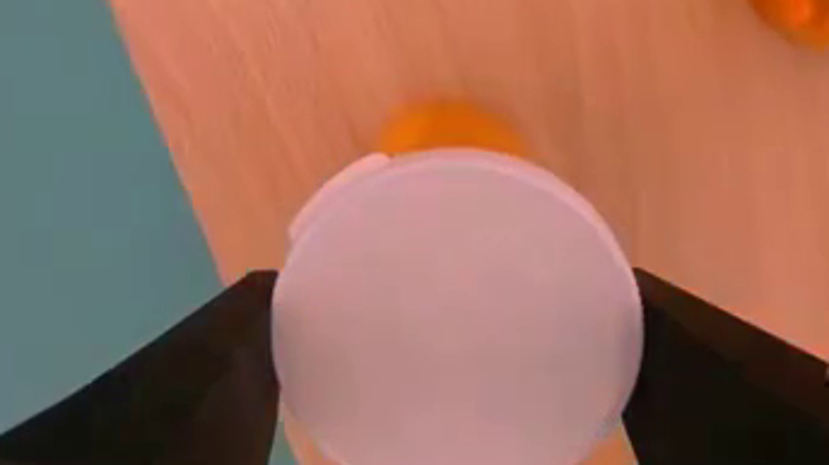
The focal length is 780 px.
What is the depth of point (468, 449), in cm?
9.3
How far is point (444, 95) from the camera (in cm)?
15.7
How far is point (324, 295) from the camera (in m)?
0.091
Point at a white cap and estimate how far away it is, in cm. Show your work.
Location: (454, 285)
Opposite edges: (273, 325), (639, 325)
Apparent span = 639 − 273 = 366 px
Actual span ≈ 4.3 cm
Depth = focal length × actual span ÷ apparent span = 780 × 4.3 ÷ 366 = 9.2 cm
